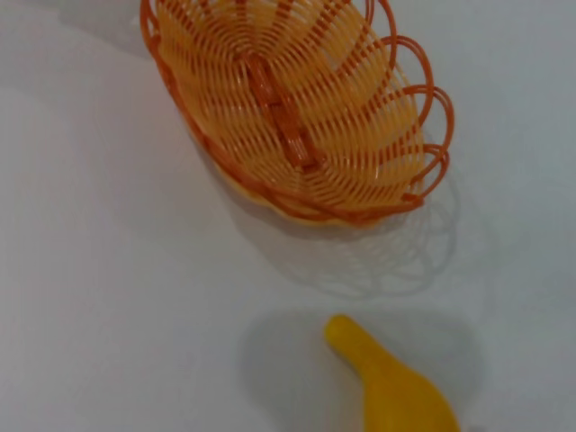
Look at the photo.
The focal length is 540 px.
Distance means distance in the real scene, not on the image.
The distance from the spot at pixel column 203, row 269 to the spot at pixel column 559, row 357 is 16.9 cm.
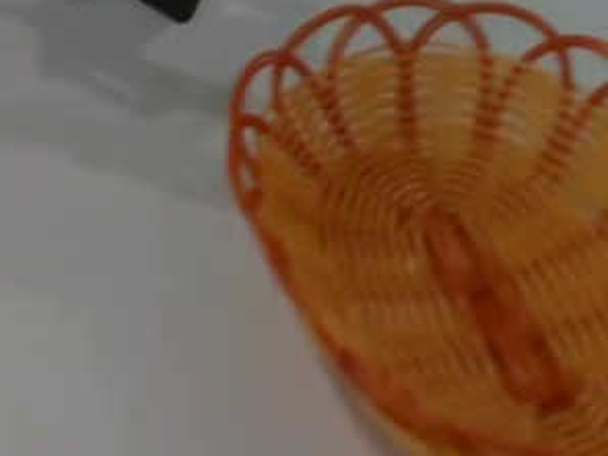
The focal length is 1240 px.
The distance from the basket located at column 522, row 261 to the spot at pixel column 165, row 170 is 11.7 cm.
